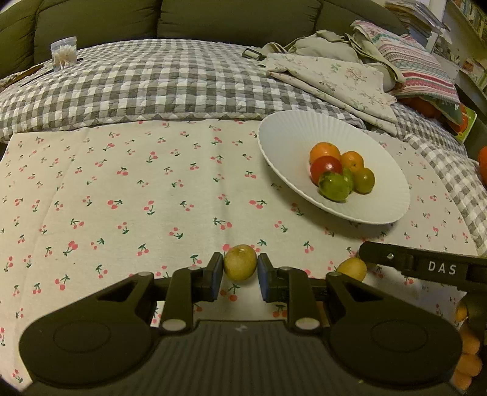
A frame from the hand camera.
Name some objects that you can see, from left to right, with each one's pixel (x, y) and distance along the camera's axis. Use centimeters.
floral cloth: [84, 210]; 20.0 cm
gray checkered quilt: [132, 80]; 30.0 cm
white plate: [286, 139]; 29.0 cm
red cherry tomato: [322, 164]; 23.9 cm
beige bag: [324, 43]; 54.2 cm
green cherry tomato: [333, 186]; 21.5 cm
green cherry tomato: [347, 174]; 25.0 cm
floral cloth: [357, 89]; 44.4 cm

